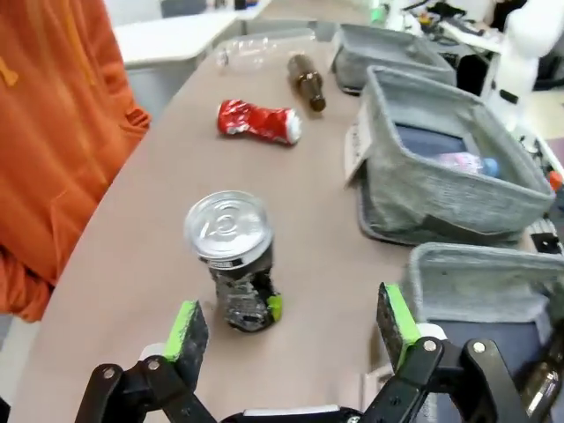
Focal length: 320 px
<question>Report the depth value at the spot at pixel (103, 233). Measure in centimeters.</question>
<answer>34.9 centimeters.</answer>
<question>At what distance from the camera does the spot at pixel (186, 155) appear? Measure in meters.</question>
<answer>0.453 meters.</answer>
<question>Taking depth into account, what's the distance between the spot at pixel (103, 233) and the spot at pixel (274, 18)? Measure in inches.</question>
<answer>60.4 inches.</answer>
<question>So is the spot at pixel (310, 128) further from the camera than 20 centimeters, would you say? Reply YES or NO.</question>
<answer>YES.</answer>
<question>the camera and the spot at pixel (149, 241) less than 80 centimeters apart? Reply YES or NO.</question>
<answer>YES.</answer>
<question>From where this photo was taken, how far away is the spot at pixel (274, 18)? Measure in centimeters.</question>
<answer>144.7 centimeters.</answer>
